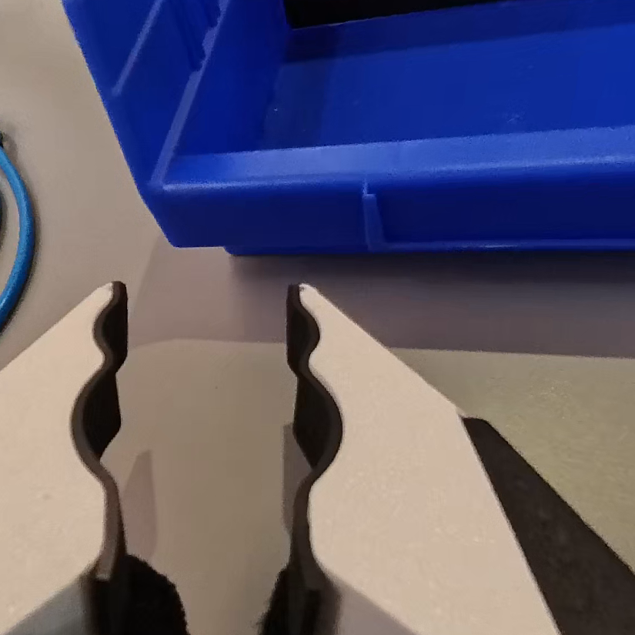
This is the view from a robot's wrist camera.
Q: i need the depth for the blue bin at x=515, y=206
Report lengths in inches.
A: 6.5 inches.
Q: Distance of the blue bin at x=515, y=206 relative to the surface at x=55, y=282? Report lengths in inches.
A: 6.4 inches.
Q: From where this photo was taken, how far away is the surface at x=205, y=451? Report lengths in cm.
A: 17.9 centimeters.
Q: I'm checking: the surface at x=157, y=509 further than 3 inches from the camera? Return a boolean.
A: True
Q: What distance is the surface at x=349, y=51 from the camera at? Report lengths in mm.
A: 278 millimeters.
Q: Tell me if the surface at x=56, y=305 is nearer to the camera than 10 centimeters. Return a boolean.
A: False
